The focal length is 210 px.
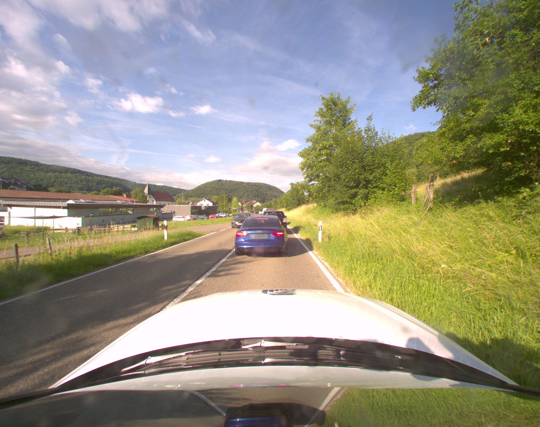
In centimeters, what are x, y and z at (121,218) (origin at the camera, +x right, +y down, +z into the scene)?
(-3783, 120, 5455)

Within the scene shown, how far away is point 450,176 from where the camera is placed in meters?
15.0

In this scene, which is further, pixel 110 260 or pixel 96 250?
pixel 96 250

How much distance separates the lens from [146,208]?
66.3 m

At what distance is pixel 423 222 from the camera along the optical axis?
747 centimetres

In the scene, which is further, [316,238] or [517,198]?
[316,238]

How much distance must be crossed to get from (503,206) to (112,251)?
1283cm

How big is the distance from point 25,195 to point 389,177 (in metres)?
78.0

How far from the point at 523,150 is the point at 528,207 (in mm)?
1872

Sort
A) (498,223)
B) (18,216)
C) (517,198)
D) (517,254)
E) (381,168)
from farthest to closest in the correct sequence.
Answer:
(18,216), (381,168), (517,198), (498,223), (517,254)

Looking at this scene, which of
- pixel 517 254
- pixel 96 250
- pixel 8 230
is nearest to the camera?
pixel 517 254

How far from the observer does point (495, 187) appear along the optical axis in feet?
21.1

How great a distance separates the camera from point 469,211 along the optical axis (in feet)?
20.9

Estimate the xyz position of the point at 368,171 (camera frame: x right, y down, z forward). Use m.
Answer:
(7.58, -3.19, 15.68)

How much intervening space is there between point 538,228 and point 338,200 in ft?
42.9

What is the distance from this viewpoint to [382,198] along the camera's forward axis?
14.7 meters

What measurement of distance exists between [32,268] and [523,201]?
40.0ft

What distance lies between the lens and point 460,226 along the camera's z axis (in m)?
5.65

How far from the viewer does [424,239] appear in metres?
5.93

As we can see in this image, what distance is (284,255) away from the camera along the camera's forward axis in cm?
676

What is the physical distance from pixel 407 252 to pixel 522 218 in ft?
7.91

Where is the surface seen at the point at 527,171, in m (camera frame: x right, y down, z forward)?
(7.19, -1.16, 5.55)

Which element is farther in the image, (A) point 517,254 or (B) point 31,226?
(B) point 31,226
